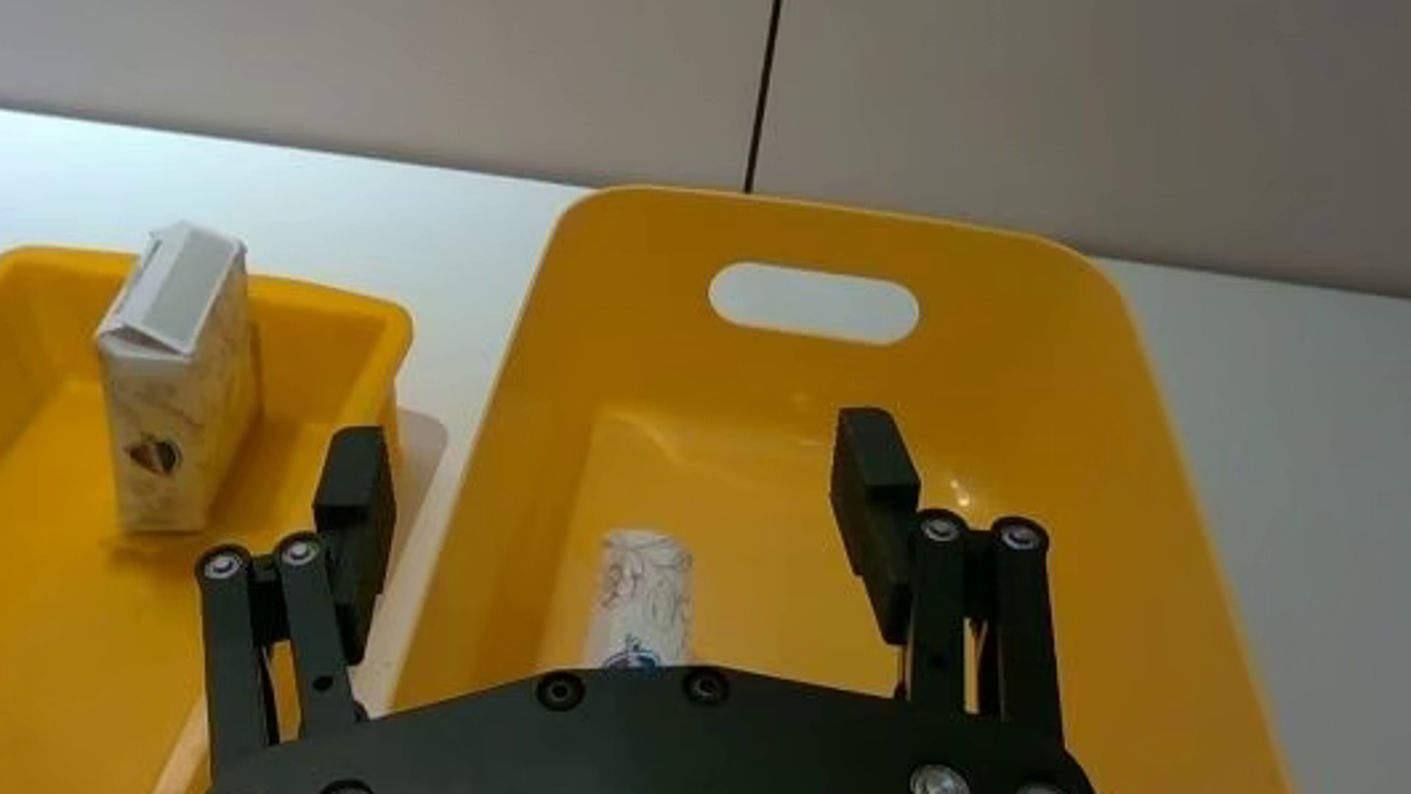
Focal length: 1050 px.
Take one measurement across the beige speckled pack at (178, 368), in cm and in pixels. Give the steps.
Physical span ~ 11.4 cm
Opposite edges: (166, 229), (193, 531)
Apparent span = sqrt((193 - 166)**2 + (531 - 229)**2) = 303 px
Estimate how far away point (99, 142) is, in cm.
60.9
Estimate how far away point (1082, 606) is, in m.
0.350
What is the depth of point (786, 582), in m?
0.406
